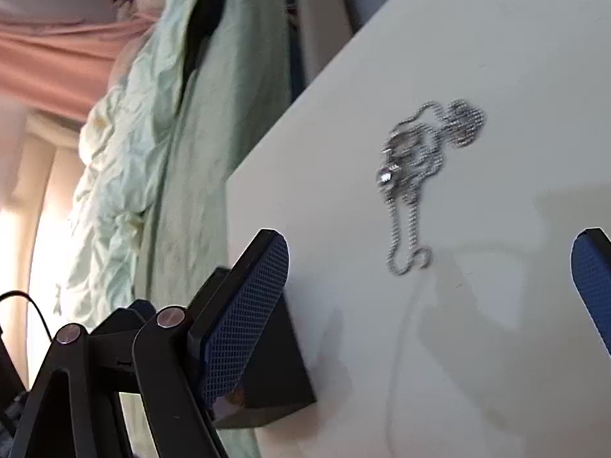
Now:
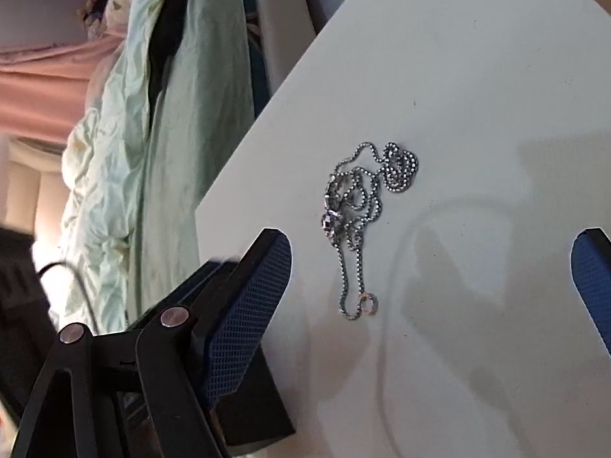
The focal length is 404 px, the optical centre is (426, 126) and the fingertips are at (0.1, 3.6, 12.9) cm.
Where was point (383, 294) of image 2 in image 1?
[438, 247]
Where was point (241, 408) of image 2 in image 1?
[263, 373]
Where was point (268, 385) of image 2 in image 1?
[292, 354]
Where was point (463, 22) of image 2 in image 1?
out of view
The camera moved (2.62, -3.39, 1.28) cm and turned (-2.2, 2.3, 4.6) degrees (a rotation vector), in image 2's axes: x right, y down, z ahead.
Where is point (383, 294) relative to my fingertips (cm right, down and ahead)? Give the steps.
Match in image 1: (438, 247)
Lens distortion: too large to triangulate
Depth ~ 20.5 cm
Right of the camera ~ -2.3 cm
Down from the camera ~ 9.2 cm
Offset = (right, down, depth) - fingertips = (-2.3, 9.2, 20.5) - (0.1, 3.6, 12.9) = (-2.4, 5.6, 7.6) cm
Between the fingers? no
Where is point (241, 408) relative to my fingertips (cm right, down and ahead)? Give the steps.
Match in image 1: (263, 373)
Lens distortion: too large to triangulate
Depth ~ 21.5 cm
Right of the camera ~ -13.4 cm
Down from the camera ~ 20.4 cm
Offset = (right, down, depth) - fingertips = (-13.4, 20.4, 21.5) - (0.1, 3.6, 12.9) = (-13.5, 16.8, 8.6) cm
Between the fingers? no
